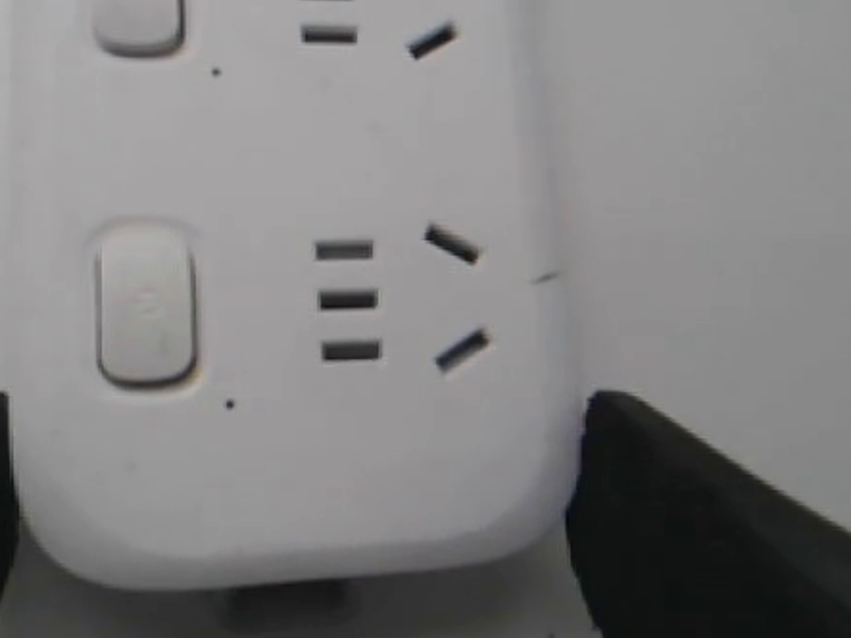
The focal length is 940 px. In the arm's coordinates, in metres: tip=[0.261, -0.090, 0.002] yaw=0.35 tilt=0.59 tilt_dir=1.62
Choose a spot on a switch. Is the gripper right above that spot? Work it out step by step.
Switch: at (145, 269)
Where the gripper would land: (305, 499)
Offset right in the picture: about -0.021 m
Offset up in the picture: about 0.028 m
Picture right, in the arm's axes = (cos(yaw), sin(yaw)) = (cos(0.35), sin(0.35)) = (0.939, 0.343)
Picture up, in the arm's axes = (-sin(yaw), cos(yaw)) = (-0.343, 0.939)
Move = offset right * picture right + offset up * picture up = -0.021 * (0.939, 0.343) + 0.028 * (-0.343, 0.939) = (-0.029, 0.019) m
Goal = tip + move = (0.261, -0.090) + (-0.029, 0.019) = (0.232, -0.071) m
Length of the move = sqrt((-0.029)^2 + 0.019^2) = 0.035 m
Lined up (within 0.02 m)? 0.035 >= 0.02, so no
